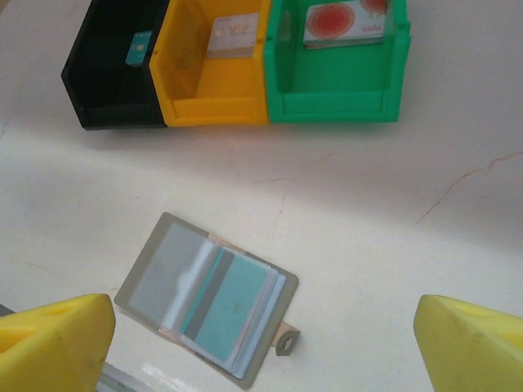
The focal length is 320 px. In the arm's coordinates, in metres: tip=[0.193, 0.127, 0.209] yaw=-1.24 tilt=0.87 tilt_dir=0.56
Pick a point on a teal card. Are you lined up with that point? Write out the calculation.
Teal card: at (233, 306)
Where the gripper would land, going straight down: (323, 317)
Error right in the picture ≈ -0.079 m
Error up in the picture ≈ 0.008 m
Picture right, in the arm's axes = (cos(yaw), sin(yaw)) = (cos(-1.24), sin(-1.24)) = (0.325, -0.946)
Picture up, in the arm's axes = (-sin(yaw), cos(yaw)) = (0.946, 0.325)
Move = error right × picture right + error up × picture up = -0.079 × (0.325, -0.946) + 0.008 × (0.946, 0.325) = (-0.018, 0.077) m
New position = tip + move = (0.193, 0.127) + (-0.018, 0.077) = (0.175, 0.204) m
Distance to move = √((-0.018)² + 0.077²) = 0.079 m
Lined up (within 0.02 m)? 0.079 ≥ 0.02, so no
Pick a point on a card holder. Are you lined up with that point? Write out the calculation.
Card holder: at (205, 302)
Where the gripper would land, going straight down: (323, 317)
Error right in the picture ≈ -0.106 m
Error up in the picture ≈ 0.012 m
Picture right, in the arm's axes = (cos(yaw), sin(yaw)) = (cos(-1.24), sin(-1.24)) = (0.325, -0.946)
Picture up, in the arm's axes = (-sin(yaw), cos(yaw)) = (0.946, 0.325)
Move = error right × picture right + error up × picture up = -0.106 × (0.325, -0.946) + 0.012 × (0.946, 0.325) = (-0.023, 0.104) m
New position = tip + move = (0.193, 0.127) + (-0.023, 0.104) = (0.170, 0.231) m
Distance to move = √((-0.023)² + 0.104²) = 0.107 m
Lined up (within 0.02 m)? 0.107 ≥ 0.02, so no
